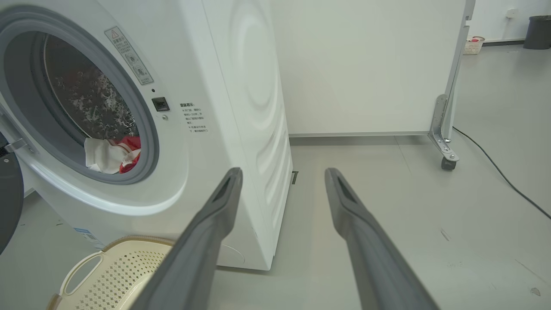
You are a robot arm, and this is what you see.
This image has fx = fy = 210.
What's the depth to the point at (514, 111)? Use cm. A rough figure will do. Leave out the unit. 107
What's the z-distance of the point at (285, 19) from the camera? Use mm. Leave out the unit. 728
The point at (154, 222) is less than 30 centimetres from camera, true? no
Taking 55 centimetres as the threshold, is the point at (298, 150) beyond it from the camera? yes
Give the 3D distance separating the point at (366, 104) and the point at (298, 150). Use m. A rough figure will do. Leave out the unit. 0.36
